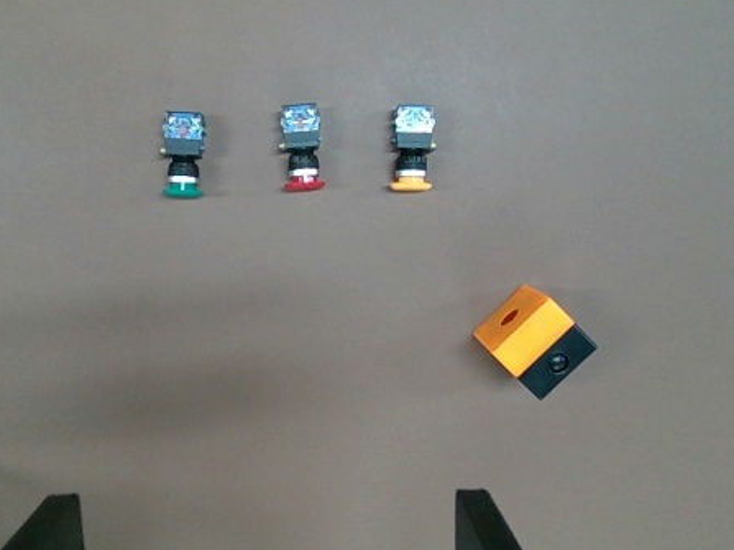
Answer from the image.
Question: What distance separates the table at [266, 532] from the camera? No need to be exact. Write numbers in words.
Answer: six hundred sixty-nine millimetres

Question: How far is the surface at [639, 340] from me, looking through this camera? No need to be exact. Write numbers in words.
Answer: six hundred sixty-four millimetres

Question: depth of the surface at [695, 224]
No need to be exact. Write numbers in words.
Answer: six hundred forty-nine millimetres

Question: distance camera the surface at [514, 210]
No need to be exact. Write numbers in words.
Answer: six hundred thirty-five millimetres

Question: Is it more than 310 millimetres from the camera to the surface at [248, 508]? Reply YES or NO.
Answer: YES

